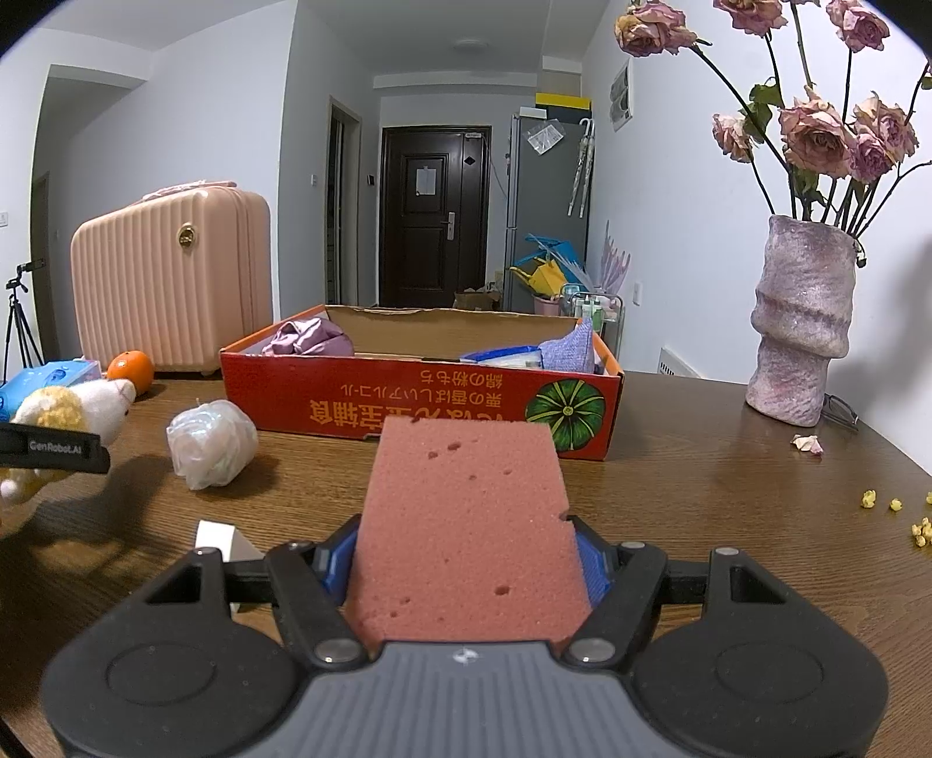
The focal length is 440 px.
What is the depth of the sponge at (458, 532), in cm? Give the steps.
Actual span ≈ 6.2 cm
Endpoints: (358, 533), (573, 531)
Span in pixels = √((573 − 358)² + (533 − 531)²) = 215 px
Distance from the camera = focal length × actual span / span in pixels = 440 × 6.2 / 215 = 12.7 cm
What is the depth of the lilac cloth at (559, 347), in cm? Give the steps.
Actual span ≈ 4.2 cm
Endpoints: (540, 349), (592, 345)
Span in pixels = √((592 − 540)² + (349 − 345)²) = 52 px
Distance from the camera = focal length × actual span / span in pixels = 440 × 4.2 / 52 = 35.5 cm
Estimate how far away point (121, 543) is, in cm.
19.9
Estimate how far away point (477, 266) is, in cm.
449.3
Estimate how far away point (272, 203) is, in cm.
227.9
